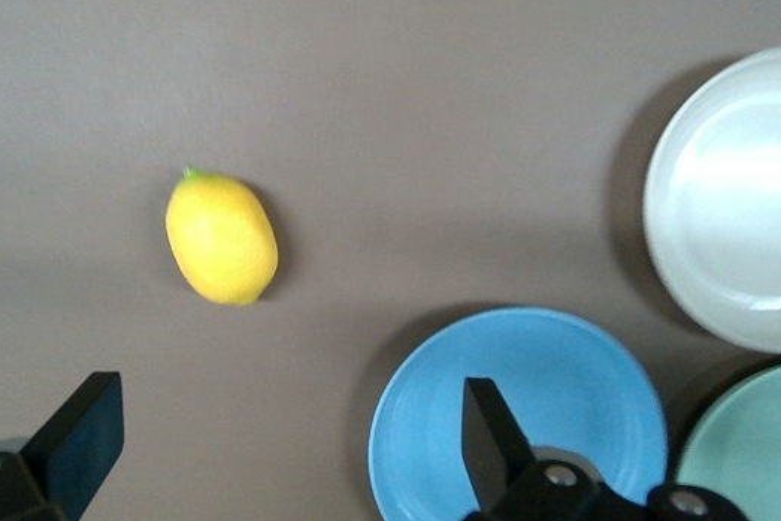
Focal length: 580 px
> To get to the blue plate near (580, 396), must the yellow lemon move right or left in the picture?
right
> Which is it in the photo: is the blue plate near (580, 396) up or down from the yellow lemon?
down
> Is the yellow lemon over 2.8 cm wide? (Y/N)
Y
